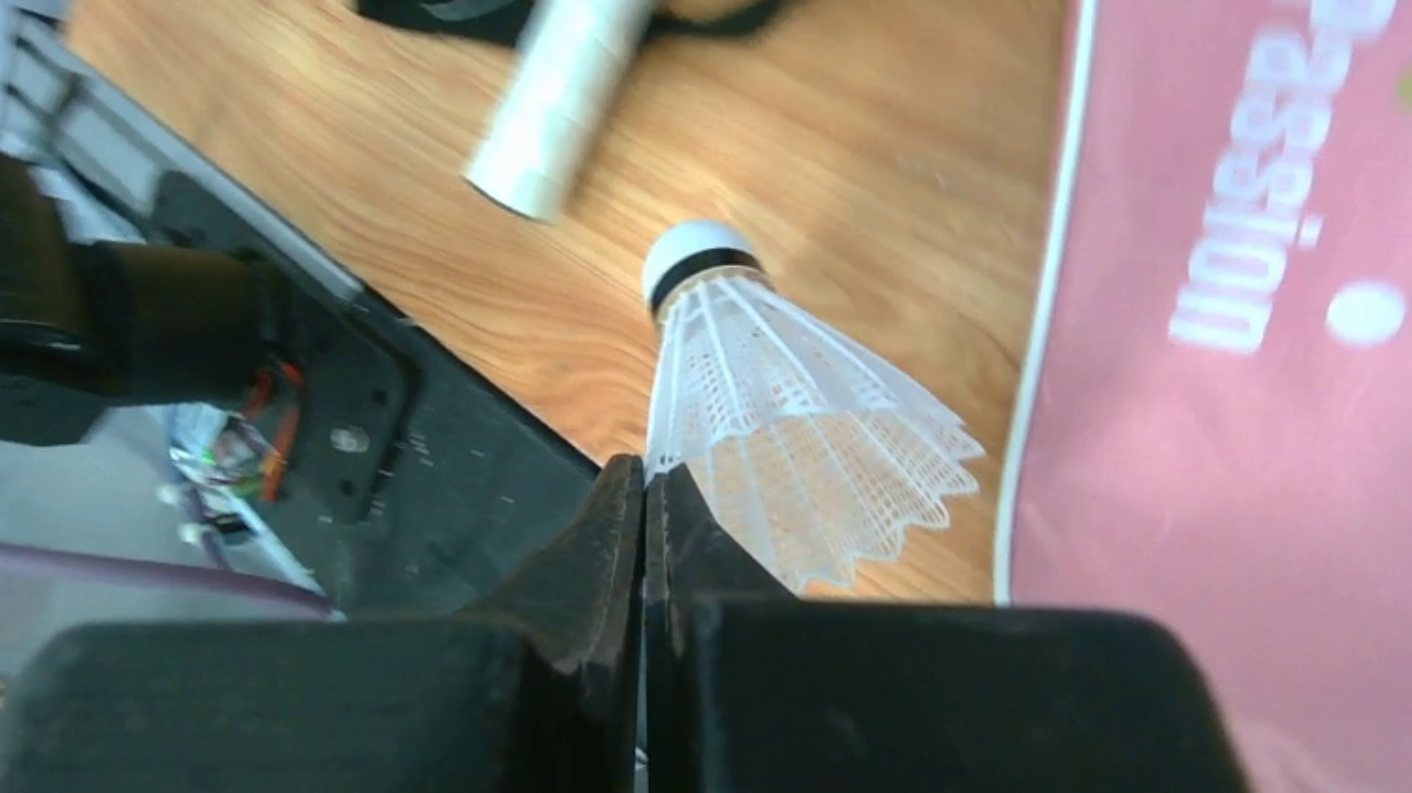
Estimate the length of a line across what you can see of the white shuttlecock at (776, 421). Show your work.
Real span ≈ 6.5 cm
Endpoints: (656, 319), (905, 530)
Apparent span = sqrt((905 - 656)^2 + (530 - 319)^2) = 326 px
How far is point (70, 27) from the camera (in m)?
0.45
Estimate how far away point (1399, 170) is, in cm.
13.6
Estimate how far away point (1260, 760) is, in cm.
14.7
